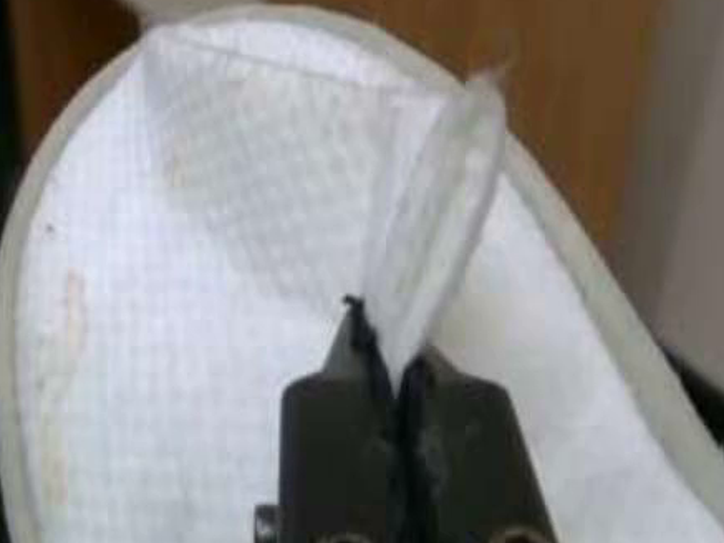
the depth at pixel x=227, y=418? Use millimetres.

146 millimetres from the camera.

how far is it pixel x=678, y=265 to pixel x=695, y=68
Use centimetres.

About 12.5 centimetres apart.

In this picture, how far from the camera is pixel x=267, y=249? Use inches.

Close to 6.2 inches.

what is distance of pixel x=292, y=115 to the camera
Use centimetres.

Estimated at 15.8 centimetres.

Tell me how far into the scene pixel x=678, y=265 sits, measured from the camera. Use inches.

Maybe 28.4 inches.

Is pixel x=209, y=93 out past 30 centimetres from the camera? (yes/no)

No

